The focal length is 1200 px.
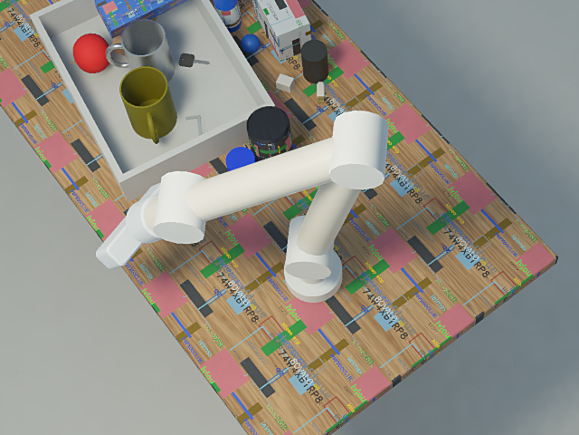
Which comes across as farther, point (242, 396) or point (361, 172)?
point (242, 396)

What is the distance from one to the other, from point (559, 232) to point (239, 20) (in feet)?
3.04

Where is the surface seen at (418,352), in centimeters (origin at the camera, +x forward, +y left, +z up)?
(194.2, -20.9, -22.0)

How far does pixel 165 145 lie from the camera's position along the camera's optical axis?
213.9 centimetres

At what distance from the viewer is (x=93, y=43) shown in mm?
2159

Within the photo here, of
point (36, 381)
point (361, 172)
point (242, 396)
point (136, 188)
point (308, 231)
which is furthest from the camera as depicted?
point (36, 381)

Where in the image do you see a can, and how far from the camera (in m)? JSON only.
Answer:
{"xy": [269, 132], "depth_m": 2.012}

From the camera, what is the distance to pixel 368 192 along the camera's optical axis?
2074 millimetres

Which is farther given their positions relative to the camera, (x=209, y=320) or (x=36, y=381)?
(x=36, y=381)

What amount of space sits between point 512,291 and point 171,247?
1.906 feet

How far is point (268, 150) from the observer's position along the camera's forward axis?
6.658 ft

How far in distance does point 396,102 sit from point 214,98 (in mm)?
330

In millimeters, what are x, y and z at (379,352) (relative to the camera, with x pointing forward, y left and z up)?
(1947, -147, -220)

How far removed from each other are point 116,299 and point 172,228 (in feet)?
3.39

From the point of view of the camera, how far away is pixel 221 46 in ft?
7.29

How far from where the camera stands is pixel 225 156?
212.5 cm

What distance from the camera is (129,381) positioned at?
8.535 ft

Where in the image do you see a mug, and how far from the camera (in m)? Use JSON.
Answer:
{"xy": [145, 93], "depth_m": 2.157}

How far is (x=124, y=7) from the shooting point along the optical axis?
2.10 m
